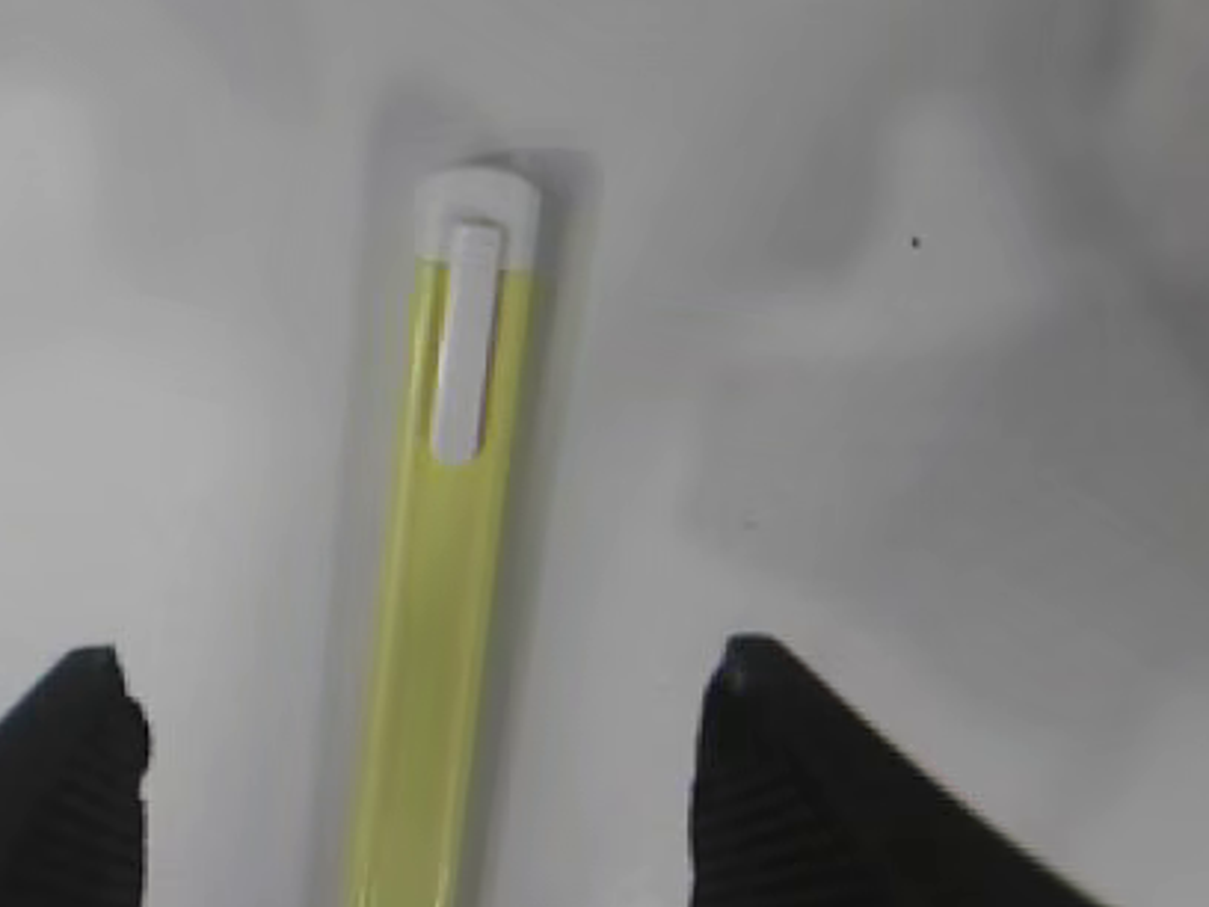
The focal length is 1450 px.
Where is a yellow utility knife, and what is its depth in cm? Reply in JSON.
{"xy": [443, 674], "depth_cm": 18.6}
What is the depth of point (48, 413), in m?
0.19
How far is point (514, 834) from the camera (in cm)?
19.9
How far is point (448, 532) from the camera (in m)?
0.18
